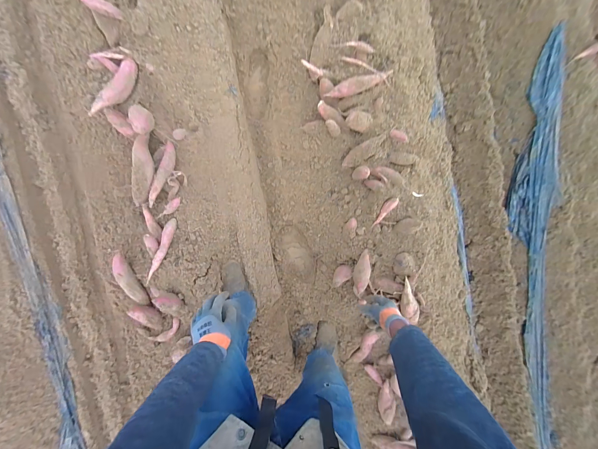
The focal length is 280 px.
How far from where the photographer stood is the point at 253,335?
1.259m

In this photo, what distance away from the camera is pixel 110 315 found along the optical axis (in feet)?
4.354

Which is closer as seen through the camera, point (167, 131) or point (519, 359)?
point (167, 131)

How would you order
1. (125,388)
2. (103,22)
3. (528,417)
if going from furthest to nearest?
1. (528,417)
2. (125,388)
3. (103,22)

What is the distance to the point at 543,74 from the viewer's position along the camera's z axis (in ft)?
4.676

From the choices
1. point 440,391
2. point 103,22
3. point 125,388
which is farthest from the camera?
point 125,388

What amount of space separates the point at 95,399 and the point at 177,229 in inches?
36.20

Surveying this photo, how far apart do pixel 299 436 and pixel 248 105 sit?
1281 millimetres

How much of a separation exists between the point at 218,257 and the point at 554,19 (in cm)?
196.9

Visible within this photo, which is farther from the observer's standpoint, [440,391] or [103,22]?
[103,22]

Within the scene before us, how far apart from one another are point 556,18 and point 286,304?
6.341 ft

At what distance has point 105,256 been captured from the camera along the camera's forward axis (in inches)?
50.04

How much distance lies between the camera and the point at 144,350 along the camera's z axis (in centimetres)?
128.5

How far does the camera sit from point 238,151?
1.218m

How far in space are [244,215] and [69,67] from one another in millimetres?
959

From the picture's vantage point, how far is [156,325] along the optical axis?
122.3cm

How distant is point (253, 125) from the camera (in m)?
1.354

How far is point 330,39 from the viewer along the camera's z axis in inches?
46.78

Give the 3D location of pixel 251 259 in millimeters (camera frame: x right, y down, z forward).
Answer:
(-213, 155, 1267)

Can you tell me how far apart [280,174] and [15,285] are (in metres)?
1.242

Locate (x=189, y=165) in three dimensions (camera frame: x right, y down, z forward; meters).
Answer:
(-0.450, -0.242, 1.166)

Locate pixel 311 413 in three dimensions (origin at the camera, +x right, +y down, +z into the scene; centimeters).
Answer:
(3.0, 43.6, 65.2)
